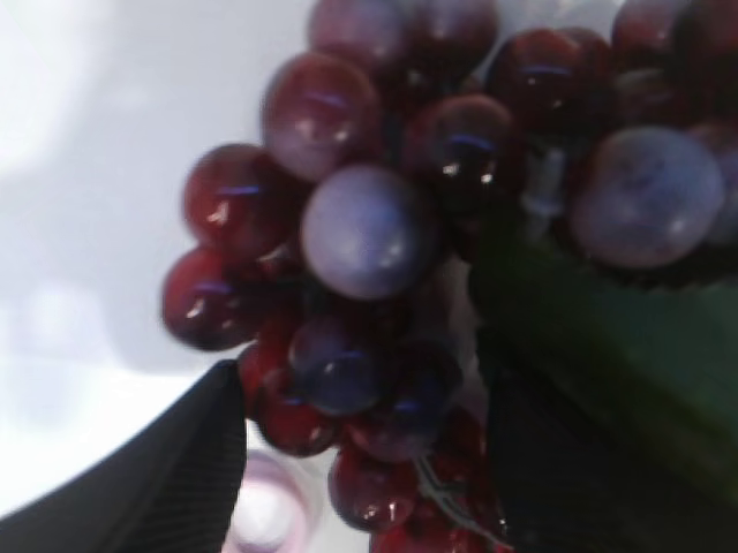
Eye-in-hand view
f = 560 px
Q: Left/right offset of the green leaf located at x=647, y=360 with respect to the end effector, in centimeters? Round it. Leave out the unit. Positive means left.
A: -4
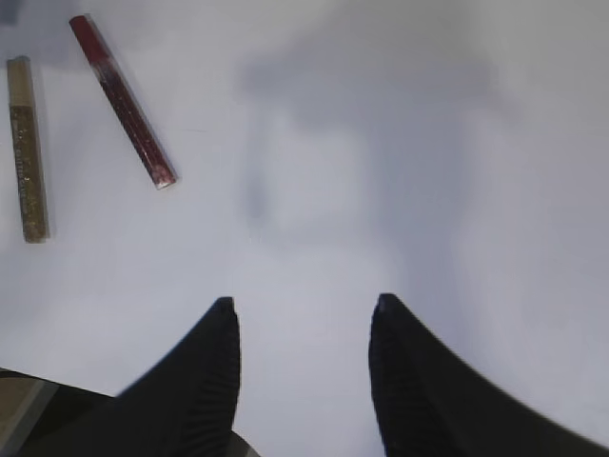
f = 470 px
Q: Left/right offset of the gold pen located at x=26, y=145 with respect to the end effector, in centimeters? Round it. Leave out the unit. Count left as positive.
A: +19
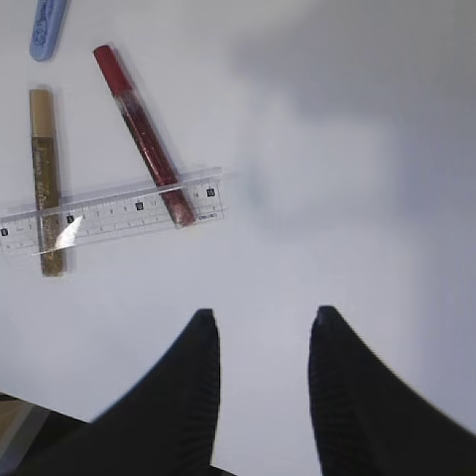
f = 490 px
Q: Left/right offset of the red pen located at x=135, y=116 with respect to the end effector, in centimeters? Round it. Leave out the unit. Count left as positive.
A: +8
